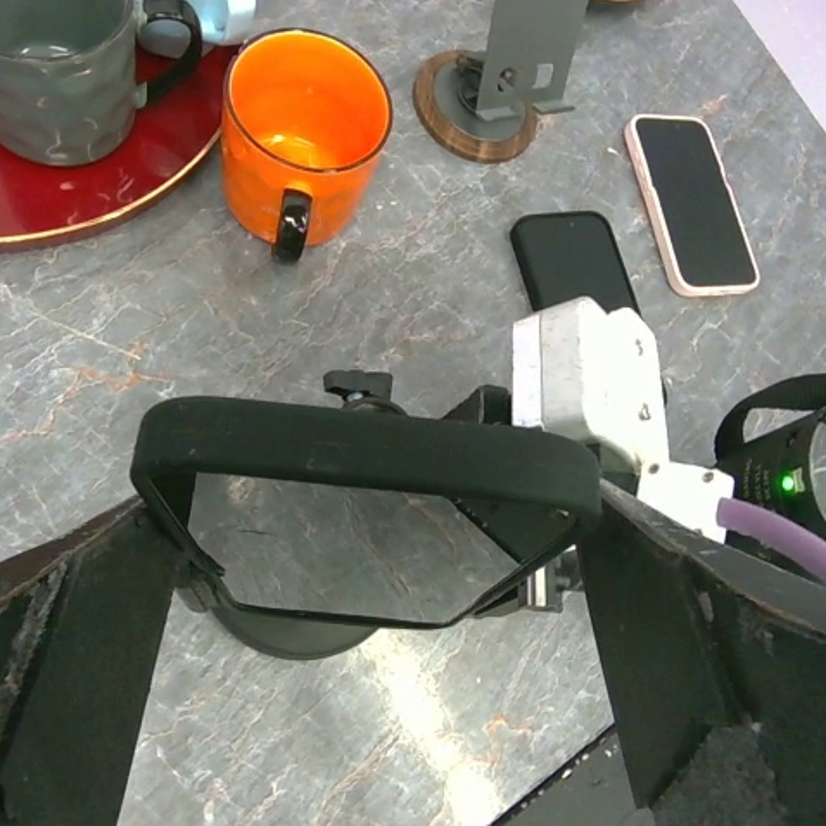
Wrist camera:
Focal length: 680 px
Query: Would you say my fingertips are to the left of the black phone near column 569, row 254?
Result: Yes.
Query: Which is it in the photo: is the black phone up or down from the orange cup?
Result: Down.
Query: Going by the photo, to move the orange cup to where the black phone is, would you go right or left?
Result: Right.
Query: Will moving the gripper forward by 6.9 inches overshoot the black phone at the fingertips?
Result: No.
